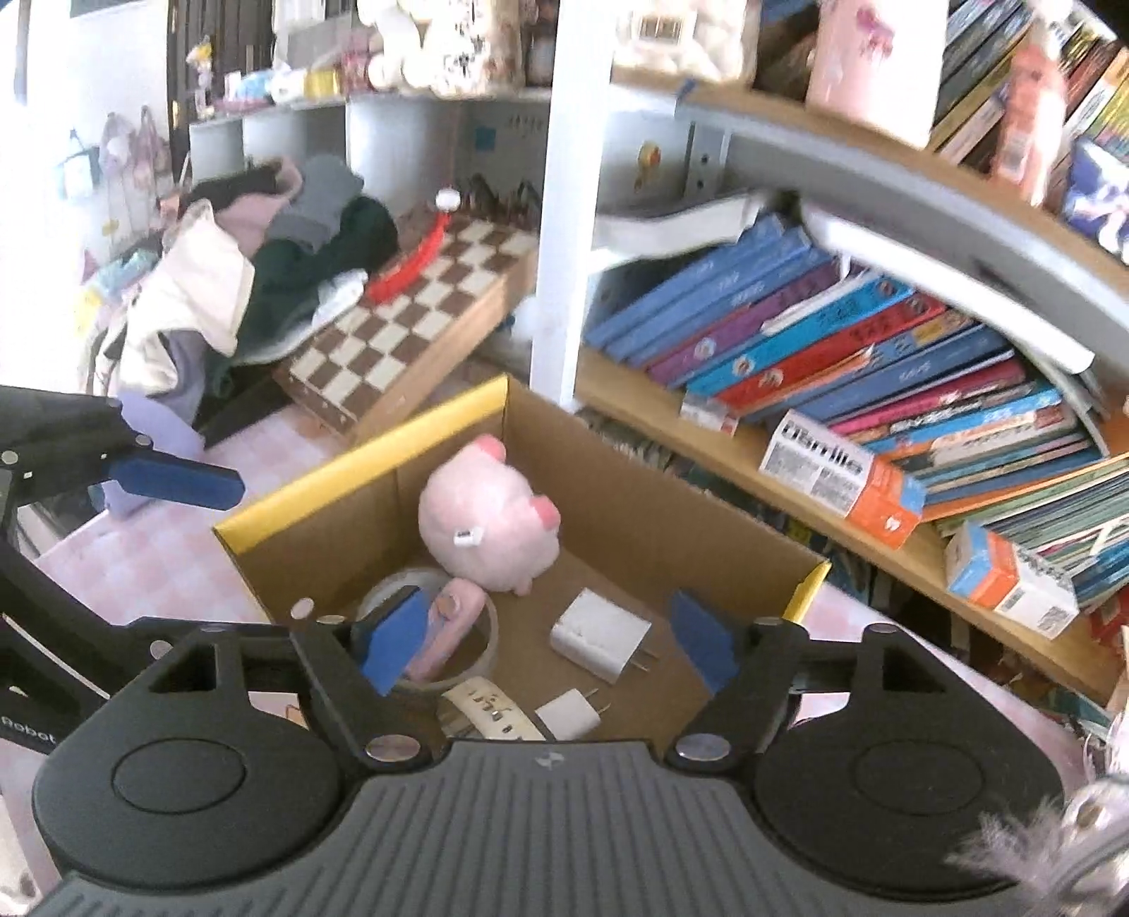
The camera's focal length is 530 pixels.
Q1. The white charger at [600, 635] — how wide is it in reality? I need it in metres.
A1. 0.050

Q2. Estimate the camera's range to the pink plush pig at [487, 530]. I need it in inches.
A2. 10.9

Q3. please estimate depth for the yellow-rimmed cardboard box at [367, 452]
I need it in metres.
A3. 0.286

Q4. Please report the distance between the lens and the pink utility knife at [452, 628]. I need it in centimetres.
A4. 28.8

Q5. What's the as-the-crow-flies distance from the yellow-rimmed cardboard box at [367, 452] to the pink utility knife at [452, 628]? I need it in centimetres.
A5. 11.1

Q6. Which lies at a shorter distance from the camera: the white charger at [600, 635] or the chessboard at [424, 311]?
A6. white charger

